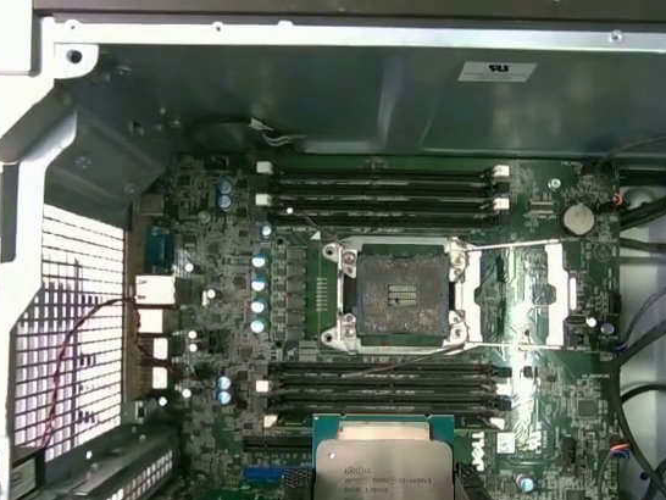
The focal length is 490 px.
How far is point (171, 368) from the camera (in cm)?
30.3
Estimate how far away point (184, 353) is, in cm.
30.9
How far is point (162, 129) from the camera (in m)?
0.255
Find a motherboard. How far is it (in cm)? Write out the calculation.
Pixel: (311, 285)
Endpoints: (142, 340), (614, 352)
Span in the image = √((614 − 142)² + (352 − 340)²) = 472 px
True span ≈ 29.9 cm
Distance = focal length × true span ÷ span in the image = 490 × 29.9 ÷ 472 = 31.0 cm
